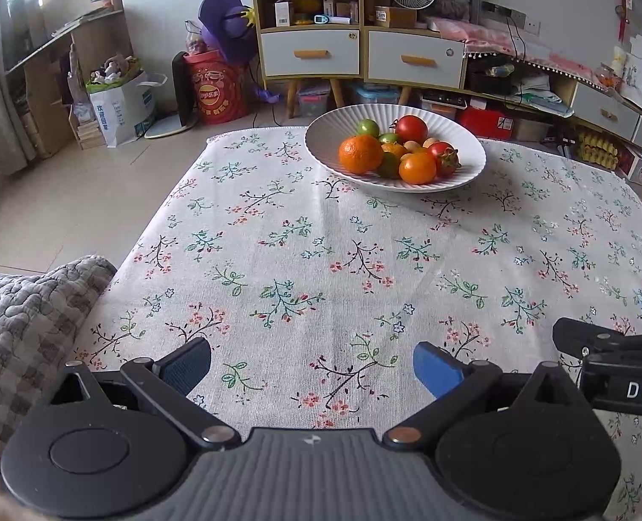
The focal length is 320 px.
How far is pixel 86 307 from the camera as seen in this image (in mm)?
235

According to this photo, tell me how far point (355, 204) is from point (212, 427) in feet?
0.899

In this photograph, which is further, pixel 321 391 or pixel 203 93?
pixel 203 93

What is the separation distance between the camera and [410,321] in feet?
0.739

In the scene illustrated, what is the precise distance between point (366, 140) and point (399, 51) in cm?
93.3

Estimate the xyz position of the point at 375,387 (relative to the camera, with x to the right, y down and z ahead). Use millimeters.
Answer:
(36, 83, 194)

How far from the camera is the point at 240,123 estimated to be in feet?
3.968

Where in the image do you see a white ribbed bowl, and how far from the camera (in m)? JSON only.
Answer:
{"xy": [322, 128], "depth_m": 0.361}

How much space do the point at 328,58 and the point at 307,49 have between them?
0.265 feet

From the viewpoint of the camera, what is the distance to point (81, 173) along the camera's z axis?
3.665ft

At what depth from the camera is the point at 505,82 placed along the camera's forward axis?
0.922 m

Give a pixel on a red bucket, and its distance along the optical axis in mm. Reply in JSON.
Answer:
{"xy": [216, 92], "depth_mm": 1135}

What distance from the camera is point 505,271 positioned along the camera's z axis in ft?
0.817

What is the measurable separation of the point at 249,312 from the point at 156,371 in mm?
145

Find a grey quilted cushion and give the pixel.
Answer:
[29, 315]

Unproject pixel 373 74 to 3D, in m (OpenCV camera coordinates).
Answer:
(0.196, -0.689, 1.016)

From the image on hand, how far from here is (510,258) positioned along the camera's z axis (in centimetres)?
25.7

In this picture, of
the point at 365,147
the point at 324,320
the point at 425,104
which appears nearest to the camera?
the point at 324,320

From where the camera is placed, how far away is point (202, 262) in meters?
0.274
